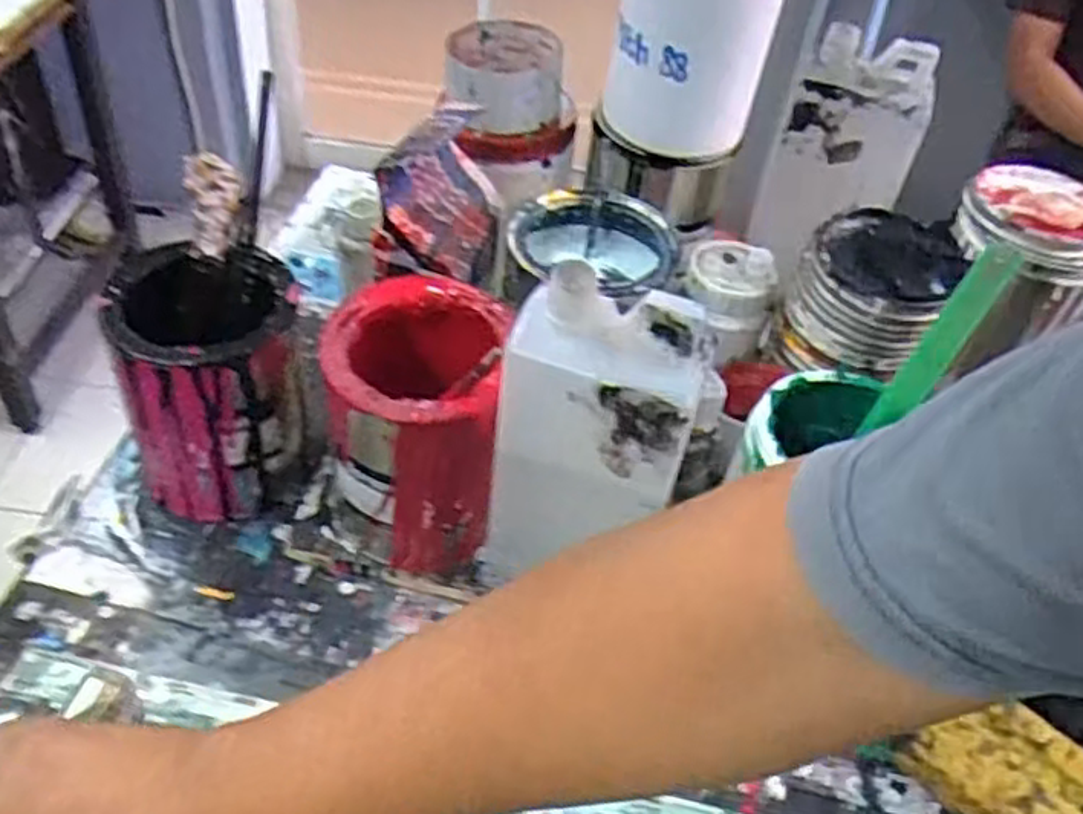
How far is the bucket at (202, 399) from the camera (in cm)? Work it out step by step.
Opposite edges: (187, 240), (187, 520)
Physical span ~ 17.2 cm
Span in the image = 520 - 240 = 280 px
Focal length ~ 950 px
Distance from the camera = focal length * physical span / span in the image = 950 * 17.2 / 280 = 58.4 cm
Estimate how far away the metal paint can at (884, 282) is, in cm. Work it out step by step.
Opposite edges: (903, 214), (841, 369)
Physical span ~ 11.3 cm
Span in the image = sqrt((903 - 841)**2 + (369 - 214)**2) = 167 px
Distance from the camera = focal length * physical span / span in the image = 950 * 11.3 / 167 = 64.3 cm
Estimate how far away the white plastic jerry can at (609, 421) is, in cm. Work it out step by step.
Opposite edges: (564, 259), (529, 567)
Physical span ~ 16.1 cm
Span in the image = sqrt((564 - 529)**2 + (567 - 259)**2) = 310 px
Distance from the camera = focal length * physical span / span in the image = 950 * 16.1 / 310 = 49.3 cm
